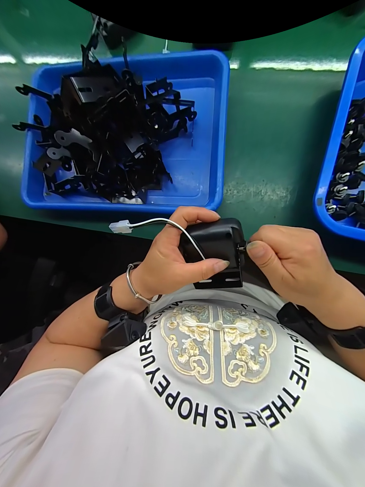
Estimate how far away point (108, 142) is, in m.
0.22
